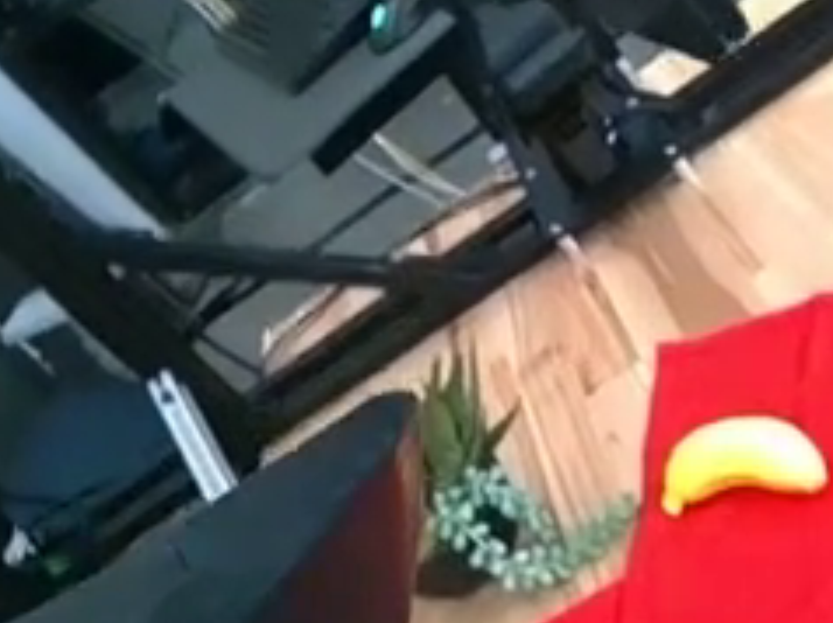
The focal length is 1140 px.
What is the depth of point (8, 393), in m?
1.935
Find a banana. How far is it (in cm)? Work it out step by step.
Position in the image: (747, 449)
Endpoints: (668, 471), (816, 448)
Span in the image = sqrt((816 - 668)^2 + (471 - 448)^2) = 150 px
True span ≈ 8.2 cm
Distance from the camera = focal length * true span / span in the image = 1140 * 8.2 / 150 = 62.3 cm
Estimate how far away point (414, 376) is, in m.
0.876
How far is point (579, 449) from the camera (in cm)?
70.8
